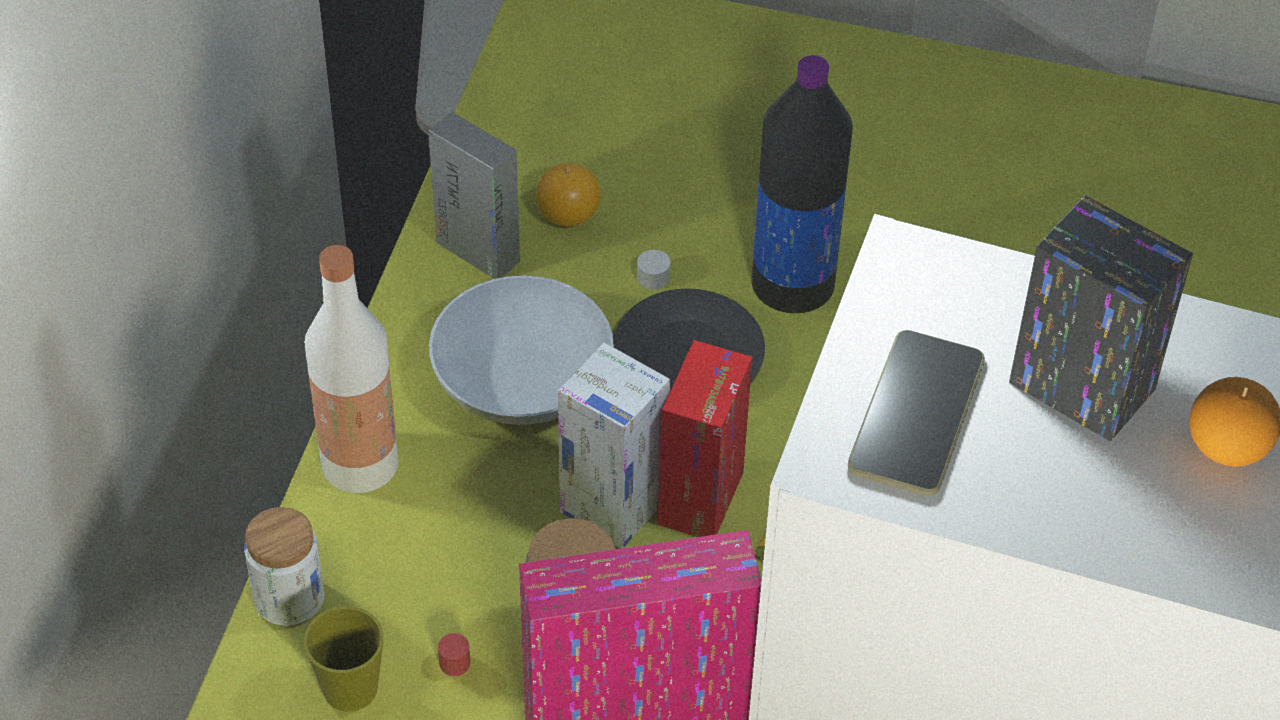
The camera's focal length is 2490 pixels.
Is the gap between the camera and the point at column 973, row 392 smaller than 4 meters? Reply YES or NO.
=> YES
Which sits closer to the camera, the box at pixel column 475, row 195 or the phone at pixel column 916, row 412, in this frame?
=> phone
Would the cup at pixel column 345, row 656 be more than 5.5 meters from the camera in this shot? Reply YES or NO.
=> NO
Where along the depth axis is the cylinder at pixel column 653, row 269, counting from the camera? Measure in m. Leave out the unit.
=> 2.59
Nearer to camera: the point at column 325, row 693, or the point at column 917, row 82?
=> point at column 325, row 693
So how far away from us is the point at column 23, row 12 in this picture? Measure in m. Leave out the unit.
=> 2.25
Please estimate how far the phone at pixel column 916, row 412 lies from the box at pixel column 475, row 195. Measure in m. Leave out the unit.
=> 0.75
